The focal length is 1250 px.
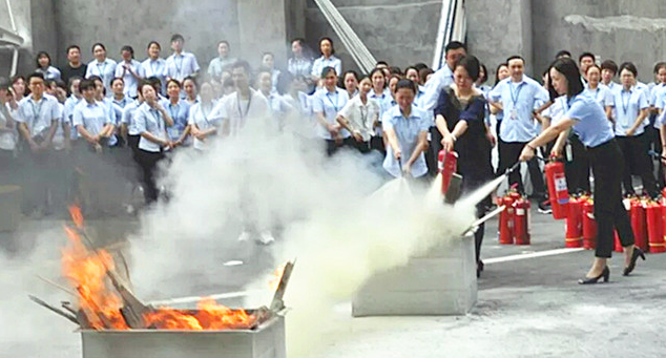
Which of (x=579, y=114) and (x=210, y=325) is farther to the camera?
(x=579, y=114)

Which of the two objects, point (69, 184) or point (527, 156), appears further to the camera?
point (69, 184)

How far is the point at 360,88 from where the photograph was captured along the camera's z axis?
14.8 m

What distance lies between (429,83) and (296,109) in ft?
5.93

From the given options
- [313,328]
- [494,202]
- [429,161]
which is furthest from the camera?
[494,202]

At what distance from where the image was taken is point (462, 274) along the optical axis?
893 cm

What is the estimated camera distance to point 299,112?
1420 cm

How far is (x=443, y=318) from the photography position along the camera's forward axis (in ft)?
29.2

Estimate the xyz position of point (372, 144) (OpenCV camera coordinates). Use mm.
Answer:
(456, -401, 14473)

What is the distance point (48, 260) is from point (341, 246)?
455cm

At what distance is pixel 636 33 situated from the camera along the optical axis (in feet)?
67.4

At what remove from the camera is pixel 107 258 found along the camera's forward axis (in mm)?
6252

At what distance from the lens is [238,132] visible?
41.9ft

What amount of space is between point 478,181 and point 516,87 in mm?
4772

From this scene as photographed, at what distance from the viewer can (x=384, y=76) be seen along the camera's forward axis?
15250 millimetres

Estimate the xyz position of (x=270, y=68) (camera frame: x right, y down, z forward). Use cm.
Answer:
(-74, -131, 1494)

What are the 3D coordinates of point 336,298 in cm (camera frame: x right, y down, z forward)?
(3, 85, 892)

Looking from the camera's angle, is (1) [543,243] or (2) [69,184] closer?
(1) [543,243]

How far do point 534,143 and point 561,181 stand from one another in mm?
2133

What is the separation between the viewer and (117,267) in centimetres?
645

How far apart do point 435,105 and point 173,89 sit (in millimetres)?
4277

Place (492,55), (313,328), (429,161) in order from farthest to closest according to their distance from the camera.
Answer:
(492,55) → (429,161) → (313,328)

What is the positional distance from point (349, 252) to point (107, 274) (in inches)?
125
